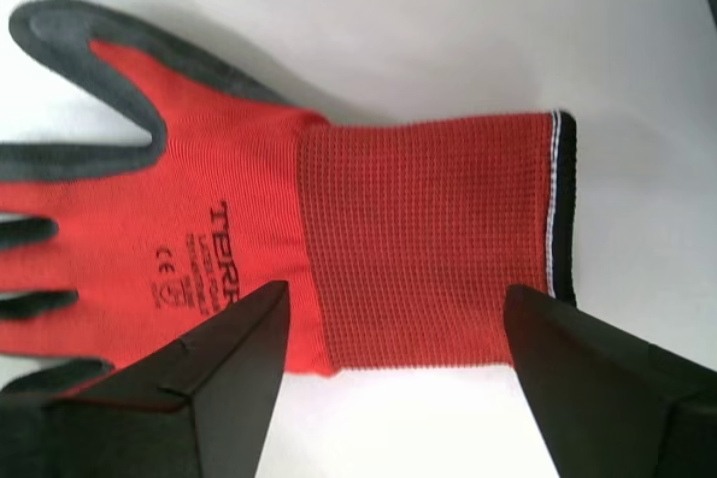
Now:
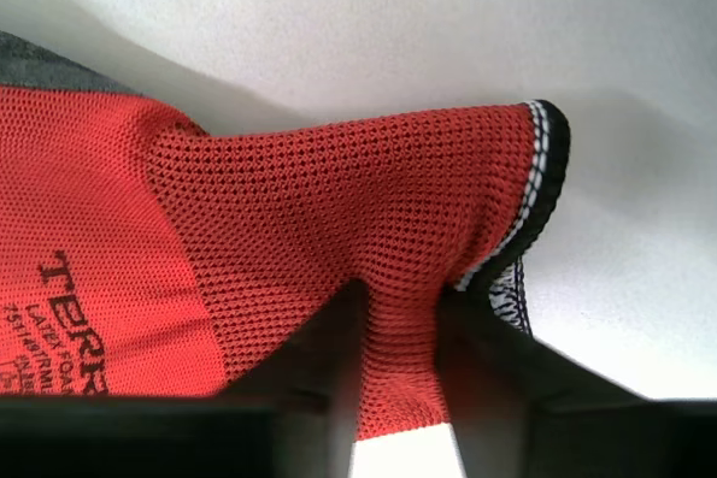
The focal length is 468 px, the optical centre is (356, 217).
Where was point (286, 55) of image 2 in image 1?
[409, 98]
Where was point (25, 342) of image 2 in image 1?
[192, 264]
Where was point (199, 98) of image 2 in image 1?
[345, 117]
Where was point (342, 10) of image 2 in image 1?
[452, 75]
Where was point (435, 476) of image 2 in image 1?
[463, 427]
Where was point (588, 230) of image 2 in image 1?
[601, 246]
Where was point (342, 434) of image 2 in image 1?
on the gripper
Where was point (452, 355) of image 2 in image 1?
on the gripper
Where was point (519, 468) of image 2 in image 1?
on the gripper
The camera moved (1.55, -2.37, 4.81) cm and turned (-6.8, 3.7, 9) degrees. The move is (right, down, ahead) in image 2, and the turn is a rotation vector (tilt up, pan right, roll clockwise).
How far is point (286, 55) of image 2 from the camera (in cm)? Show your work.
Match in image 1: (409, 98)
Lens distortion: small
Without the rotation = (409, 98) rotated by (6.8, -3.7, -9) degrees = (356, 33)
Parallax in x = 356 − 286 = 70 px
Pixels from centre = 356 − 356 = 0 px
Depth = (focal length × move right − pixels from centre × move ahead) ÷ parallax = (468 × 1.55 − 0 × 4.81) ÷ 70 = (725.4 − 0) ÷ 70 = 725.4 ÷ 70 = 10.4 cm
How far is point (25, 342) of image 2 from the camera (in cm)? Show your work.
Match in image 1: (192, 264)
Lens distortion: small
Without the rotation = (192, 264) rotated by (6.8, -3.7, -9) degrees = (164, 237)
Parallax in x = 164 − 25 = 139 px
Pixels from centre = 164 − 356 = -192 px
Depth = (focal length × move right − pixels from centre × move ahead) ÷ parallax = (468 × 1.55 − (-192) × 4.81) ÷ 139 = (725.4 − (-923.52)) ÷ 139 = 1648.92 ÷ 139 = 11.9 cm
